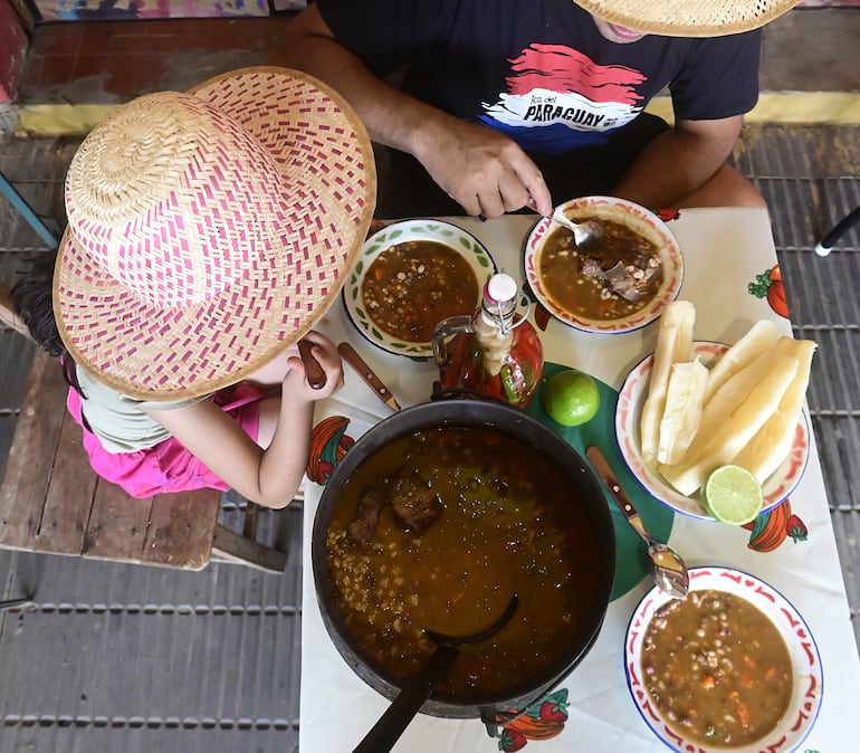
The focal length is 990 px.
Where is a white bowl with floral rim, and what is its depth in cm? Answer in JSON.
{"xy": [636, 225], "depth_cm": 122.4}
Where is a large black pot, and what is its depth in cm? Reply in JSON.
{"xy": [577, 495], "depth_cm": 98.7}
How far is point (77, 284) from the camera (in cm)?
101.6
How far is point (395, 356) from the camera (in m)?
1.17
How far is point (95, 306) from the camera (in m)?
1.01
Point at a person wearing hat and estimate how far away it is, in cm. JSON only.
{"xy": [204, 282], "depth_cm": 95.9}
